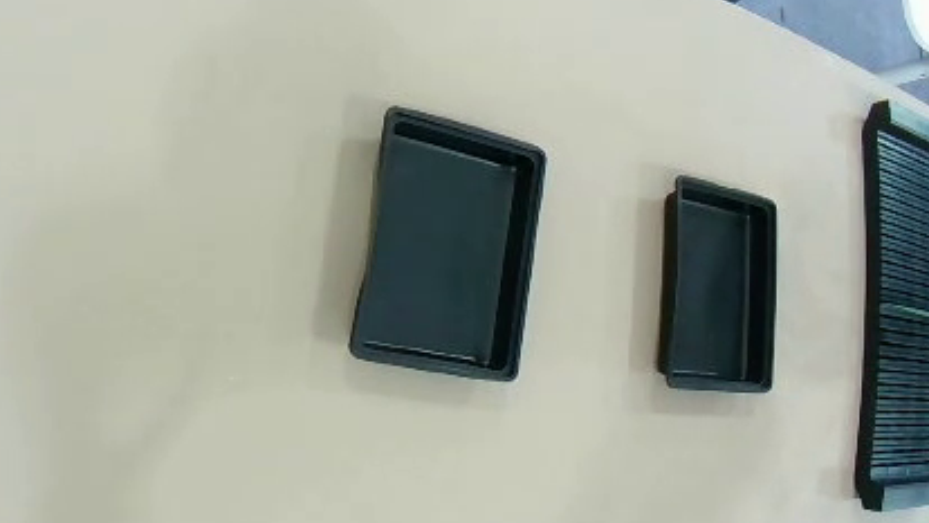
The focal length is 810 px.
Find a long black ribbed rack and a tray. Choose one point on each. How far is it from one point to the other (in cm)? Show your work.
Long black ribbed rack: pixel (909, 151), depth ≈ 81.7 cm
Tray: pixel (456, 185), depth ≈ 62.9 cm
Offset across the image ≈ 61.3 cm
Depth offset = 81.7 - 62.9 = 18.8 cm
Distance = sqrt(offset across the image^2 + depth offset^2) = sqrt(61.3^2 + 18.8^2) = 64.1 cm
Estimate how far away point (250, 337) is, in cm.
57.7
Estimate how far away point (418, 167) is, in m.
0.618
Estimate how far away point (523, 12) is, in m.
0.651
